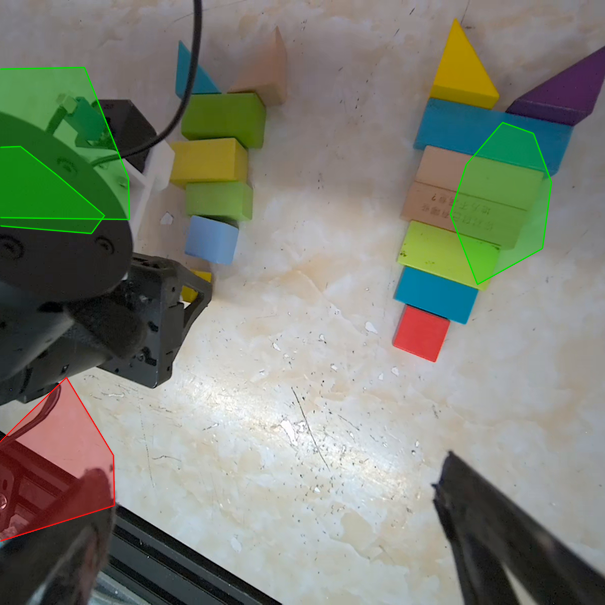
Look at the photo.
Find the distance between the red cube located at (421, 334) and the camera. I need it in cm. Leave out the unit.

24.1

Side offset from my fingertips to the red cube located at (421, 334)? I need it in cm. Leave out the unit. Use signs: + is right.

10.2

